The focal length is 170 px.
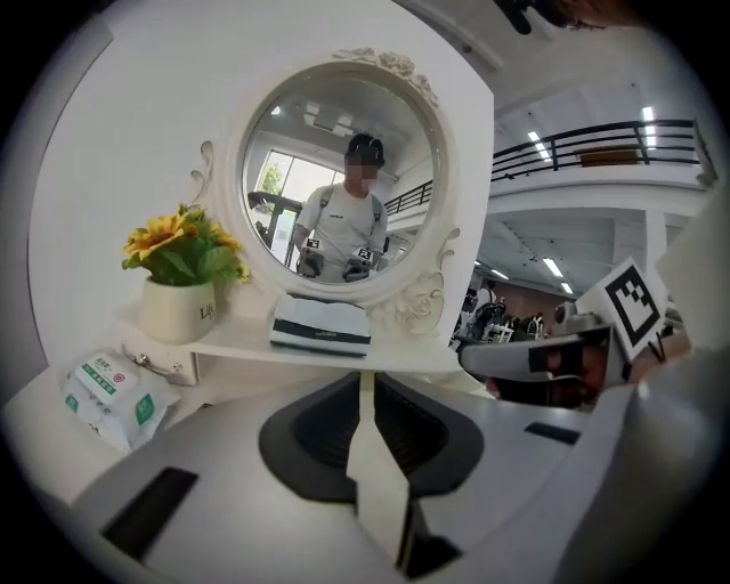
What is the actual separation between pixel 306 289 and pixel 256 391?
8.11 inches

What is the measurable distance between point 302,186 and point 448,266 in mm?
440

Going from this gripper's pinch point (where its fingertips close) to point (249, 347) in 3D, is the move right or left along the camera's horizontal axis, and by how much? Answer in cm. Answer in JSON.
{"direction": "left", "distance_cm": 18.0}

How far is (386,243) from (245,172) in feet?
1.093

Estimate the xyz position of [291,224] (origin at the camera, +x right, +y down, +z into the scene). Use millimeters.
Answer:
(-155, -137, 324)

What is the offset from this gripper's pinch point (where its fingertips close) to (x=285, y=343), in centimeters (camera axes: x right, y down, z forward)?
(-13.0, 2.7, 12.9)

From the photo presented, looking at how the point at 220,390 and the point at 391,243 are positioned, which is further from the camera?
the point at 391,243

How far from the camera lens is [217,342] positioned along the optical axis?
0.195 meters

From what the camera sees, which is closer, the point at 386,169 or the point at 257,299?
the point at 257,299

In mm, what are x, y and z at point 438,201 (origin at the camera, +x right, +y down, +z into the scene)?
(181, -227, 389)

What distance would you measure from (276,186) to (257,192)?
4.0 centimetres

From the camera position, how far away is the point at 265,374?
0.284m

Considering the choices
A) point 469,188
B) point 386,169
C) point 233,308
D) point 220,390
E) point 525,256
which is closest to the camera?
point 220,390

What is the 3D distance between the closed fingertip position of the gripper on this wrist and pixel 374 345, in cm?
25.6

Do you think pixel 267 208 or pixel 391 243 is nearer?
pixel 267 208

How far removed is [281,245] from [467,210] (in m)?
0.530

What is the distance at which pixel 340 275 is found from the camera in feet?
1.215

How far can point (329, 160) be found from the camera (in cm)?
31.8

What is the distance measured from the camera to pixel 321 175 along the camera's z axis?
322mm

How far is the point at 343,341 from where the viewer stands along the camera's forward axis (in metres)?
0.267

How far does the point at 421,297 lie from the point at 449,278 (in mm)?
161

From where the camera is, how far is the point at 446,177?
37.5 centimetres

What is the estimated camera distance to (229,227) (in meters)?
0.244

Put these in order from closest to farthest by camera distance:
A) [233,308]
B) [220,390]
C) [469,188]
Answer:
[220,390] → [233,308] → [469,188]

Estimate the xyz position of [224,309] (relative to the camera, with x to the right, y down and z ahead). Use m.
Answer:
(-0.282, 0.038, 0.282)

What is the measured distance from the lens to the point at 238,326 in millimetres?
259

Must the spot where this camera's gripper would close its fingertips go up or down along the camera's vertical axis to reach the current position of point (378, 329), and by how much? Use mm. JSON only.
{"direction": "down", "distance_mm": 39}
